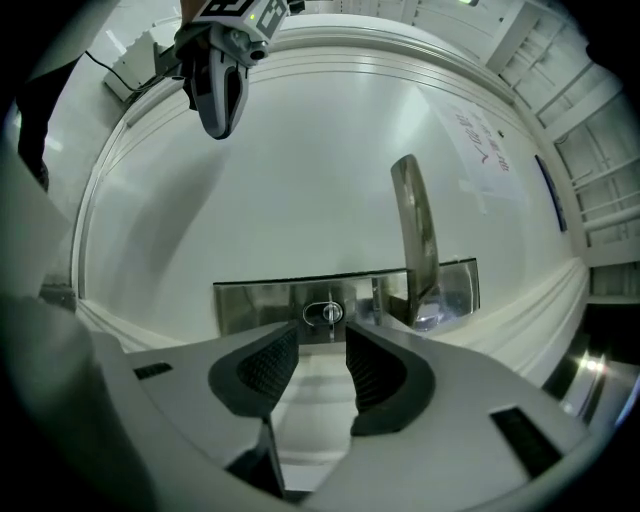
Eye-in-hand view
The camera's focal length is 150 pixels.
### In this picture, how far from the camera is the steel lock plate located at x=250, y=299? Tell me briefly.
I'd estimate 14.5 cm.

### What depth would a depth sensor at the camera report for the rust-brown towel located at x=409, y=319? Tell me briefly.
I don't see the rust-brown towel anywhere in the frame.

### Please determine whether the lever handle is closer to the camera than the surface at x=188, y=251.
yes

